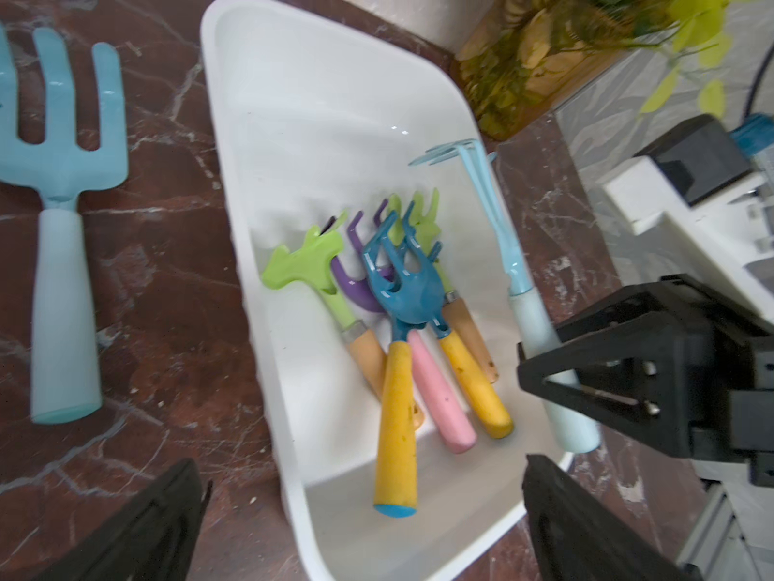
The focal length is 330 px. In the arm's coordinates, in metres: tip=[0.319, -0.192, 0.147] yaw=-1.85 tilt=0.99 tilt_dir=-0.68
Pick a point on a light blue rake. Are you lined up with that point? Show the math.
Light blue rake: at (51, 166)
Going straight down, the gripper lands at: (287, 461)
Gap right in the picture ~ -0.133 m
Gap up in the picture ~ 0.142 m
Picture right, in the arm's axes = (cos(yaw), sin(yaw)) = (cos(-1.85), sin(-1.85)) = (-0.276, -0.961)
Picture up, in the arm's axes = (-sin(yaw), cos(yaw)) = (0.961, -0.276)
Move = gap right * picture right + gap up * picture up = -0.133 * (-0.276, -0.961) + 0.142 * (0.961, -0.276) = (0.173, 0.089) m
Target = tip + move = (0.319, -0.192) + (0.173, 0.089) = (0.492, -0.103) m
Distance to move = sqrt(0.173**2 + 0.089**2) = 0.195 m
Lined up (within 0.02 m)? 0.195 >= 0.02, so no
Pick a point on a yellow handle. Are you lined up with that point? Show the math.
Yellow handle: at (490, 410)
Going straight down, the gripper lands at: (287, 461)
Gap right in the picture ~ 0.197 m
Gap up in the picture ~ 0.030 m
Picture right, in the arm's axes = (cos(yaw), sin(yaw)) = (cos(-1.85), sin(-1.85)) = (-0.276, -0.961)
Picture up, in the arm's axes = (-sin(yaw), cos(yaw)) = (0.961, -0.276)
Move = gap right * picture right + gap up * picture up = 0.197 * (-0.276, -0.961) + 0.030 * (0.961, -0.276) = (-0.026, -0.198) m
Target = tip + move = (0.319, -0.192) + (-0.026, -0.198) = (0.293, -0.390) m
Distance to move = sqrt((-0.026)**2 + (-0.198)**2) = 0.200 m
Lined up (within 0.02 m)? 0.200 >= 0.02, so no
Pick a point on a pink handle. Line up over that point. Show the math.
Pink handle: at (441, 402)
Going straight down, the gripper lands at: (287, 461)
Gap right in the picture ~ 0.143 m
Gap up in the picture ~ 0.034 m
Picture right, in the arm's axes = (cos(yaw), sin(yaw)) = (cos(-1.85), sin(-1.85)) = (-0.276, -0.961)
Picture up, in the arm's axes = (-sin(yaw), cos(yaw)) = (0.961, -0.276)
Move = gap right * picture right + gap up * picture up = 0.143 * (-0.276, -0.961) + 0.034 * (0.961, -0.276) = (-0.007, -0.147) m
Target = tip + move = (0.319, -0.192) + (-0.007, -0.147) = (0.312, -0.339) m
Distance to move = sqrt((-0.007)**2 + (-0.147)**2) = 0.147 m
Lined up before moving (within 0.02 m)? 0.147 >= 0.02, so no
